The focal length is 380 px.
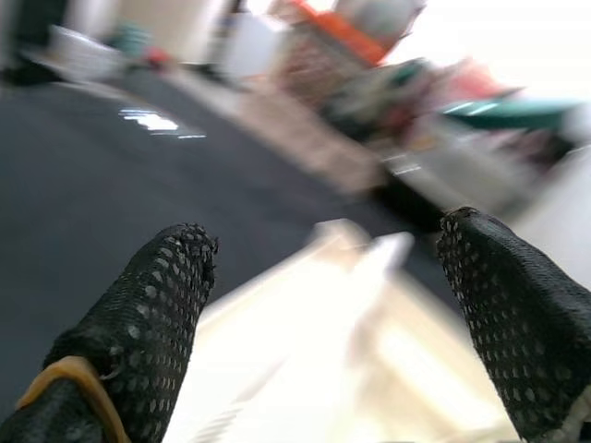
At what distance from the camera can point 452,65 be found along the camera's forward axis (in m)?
1.002

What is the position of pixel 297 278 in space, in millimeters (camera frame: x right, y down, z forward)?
(2, 53, 321)

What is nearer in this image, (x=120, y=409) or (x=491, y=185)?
(x=120, y=409)

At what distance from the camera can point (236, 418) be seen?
19.3 centimetres

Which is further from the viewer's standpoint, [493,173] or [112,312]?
[493,173]

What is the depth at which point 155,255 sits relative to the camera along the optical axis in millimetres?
73

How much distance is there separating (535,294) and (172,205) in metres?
0.341

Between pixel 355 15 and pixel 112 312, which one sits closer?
pixel 112 312

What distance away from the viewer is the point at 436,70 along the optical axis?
99.2 cm

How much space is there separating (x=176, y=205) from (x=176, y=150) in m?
0.107

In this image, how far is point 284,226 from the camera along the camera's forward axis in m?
0.443

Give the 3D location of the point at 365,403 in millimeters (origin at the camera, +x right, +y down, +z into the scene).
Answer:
(51, 136, 270)

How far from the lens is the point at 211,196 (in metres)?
0.412

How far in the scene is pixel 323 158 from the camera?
3.450 ft

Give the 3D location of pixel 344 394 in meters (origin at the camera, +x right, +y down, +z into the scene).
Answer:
(0.035, 0.127, 0.266)

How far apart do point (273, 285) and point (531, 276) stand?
0.247 meters

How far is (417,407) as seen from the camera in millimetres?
292

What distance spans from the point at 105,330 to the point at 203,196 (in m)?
0.356

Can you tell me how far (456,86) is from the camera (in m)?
1.002

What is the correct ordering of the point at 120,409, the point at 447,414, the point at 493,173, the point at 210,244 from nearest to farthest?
the point at 120,409, the point at 210,244, the point at 447,414, the point at 493,173

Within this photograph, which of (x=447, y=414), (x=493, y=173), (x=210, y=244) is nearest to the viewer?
(x=210, y=244)

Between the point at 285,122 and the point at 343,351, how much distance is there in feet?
2.750

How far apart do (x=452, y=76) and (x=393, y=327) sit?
88.7cm
